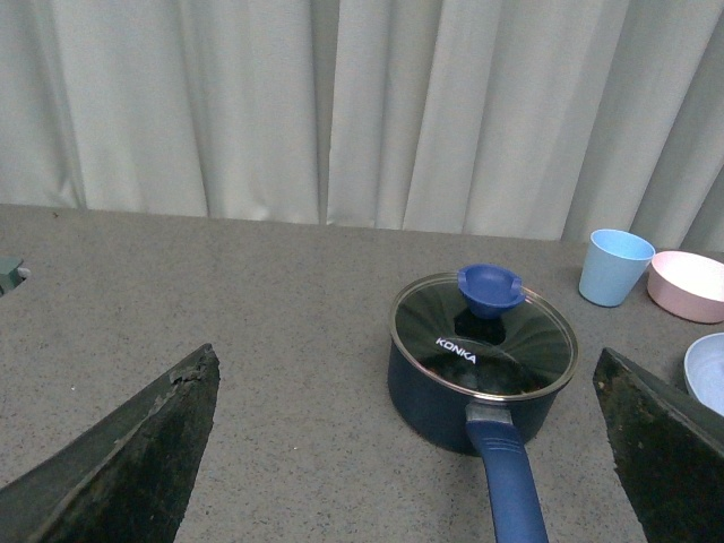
Where in the image do you see a pot, and how far from the camera (in inches)?

(437, 391), 14.2in

How far is the spot at (239, 188) from where the picture was taken?

about 28.3in

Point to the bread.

not visible

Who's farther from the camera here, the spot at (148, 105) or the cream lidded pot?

no cream lidded pot visible

Identify the one closer to the camera: the spot at (529, 396) or the spot at (229, 277).

the spot at (529, 396)

